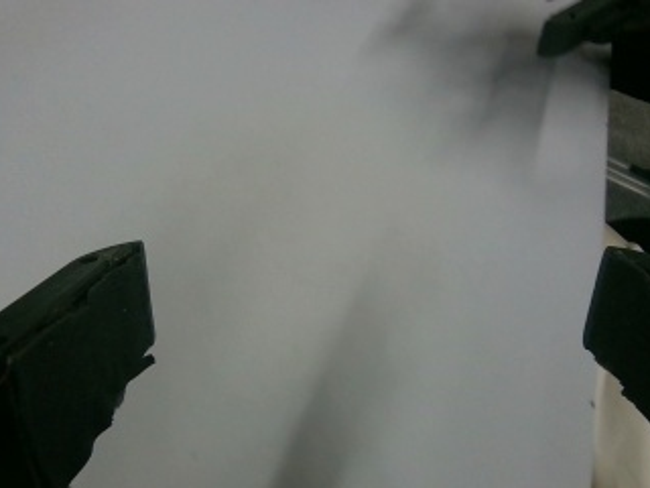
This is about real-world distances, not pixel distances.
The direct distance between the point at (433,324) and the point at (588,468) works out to 0.08 metres.
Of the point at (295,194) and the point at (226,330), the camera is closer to the point at (226,330).
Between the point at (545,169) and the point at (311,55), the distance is 0.16 metres.
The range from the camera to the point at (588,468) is 0.18 metres.
